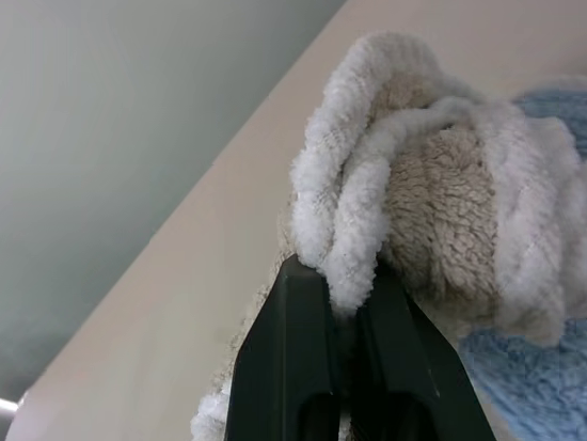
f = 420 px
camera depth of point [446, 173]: 8 centimetres
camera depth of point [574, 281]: 8 centimetres
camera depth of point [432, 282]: 8 centimetres
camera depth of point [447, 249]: 8 centimetres
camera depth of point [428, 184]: 8 centimetres
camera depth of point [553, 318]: 7 centimetres
